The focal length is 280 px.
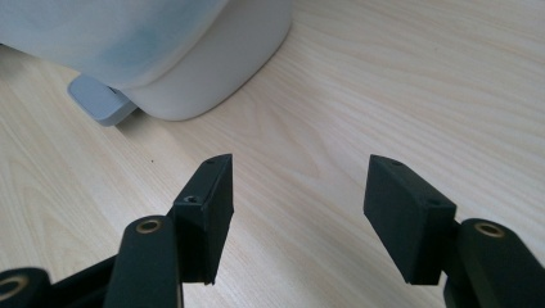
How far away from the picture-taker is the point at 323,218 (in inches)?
7.39

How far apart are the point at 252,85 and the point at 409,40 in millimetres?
141

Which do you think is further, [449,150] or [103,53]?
[449,150]

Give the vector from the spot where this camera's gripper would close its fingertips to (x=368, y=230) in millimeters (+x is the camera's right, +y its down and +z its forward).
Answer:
(53, 43, 67)

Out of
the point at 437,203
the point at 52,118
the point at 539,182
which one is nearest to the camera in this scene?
the point at 437,203

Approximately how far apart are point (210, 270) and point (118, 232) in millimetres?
168

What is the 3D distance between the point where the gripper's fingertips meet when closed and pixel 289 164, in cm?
9.7

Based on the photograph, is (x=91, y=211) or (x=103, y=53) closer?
(x=103, y=53)

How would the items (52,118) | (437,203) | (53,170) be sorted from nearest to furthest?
(437,203), (53,170), (52,118)

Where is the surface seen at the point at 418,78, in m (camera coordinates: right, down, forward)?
(0.117, -0.060, 0.222)

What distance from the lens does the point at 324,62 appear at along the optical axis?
0.806 feet

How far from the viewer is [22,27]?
0.13m

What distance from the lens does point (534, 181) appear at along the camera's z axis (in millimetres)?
175

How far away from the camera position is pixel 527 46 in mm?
218

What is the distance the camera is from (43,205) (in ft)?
0.75

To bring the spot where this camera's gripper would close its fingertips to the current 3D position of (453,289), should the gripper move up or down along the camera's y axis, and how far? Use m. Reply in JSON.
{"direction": "down", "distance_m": 0.026}

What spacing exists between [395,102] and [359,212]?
3.68 inches

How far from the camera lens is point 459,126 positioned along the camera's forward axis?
199mm

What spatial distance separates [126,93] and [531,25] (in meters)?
0.33

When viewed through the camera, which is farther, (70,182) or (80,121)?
(80,121)

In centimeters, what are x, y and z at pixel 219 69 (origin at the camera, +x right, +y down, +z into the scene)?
(-4.1, -6.5, 21.6)

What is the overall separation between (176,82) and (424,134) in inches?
7.24

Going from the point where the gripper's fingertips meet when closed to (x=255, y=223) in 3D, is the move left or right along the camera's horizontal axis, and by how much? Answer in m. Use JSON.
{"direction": "left", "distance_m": 0.021}

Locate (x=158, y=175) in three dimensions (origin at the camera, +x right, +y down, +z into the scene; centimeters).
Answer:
(-9.1, 1.7, 22.5)

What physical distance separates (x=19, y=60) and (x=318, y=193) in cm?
37.3

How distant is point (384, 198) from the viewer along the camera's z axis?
9.0cm

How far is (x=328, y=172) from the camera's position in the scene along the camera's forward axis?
0.20m
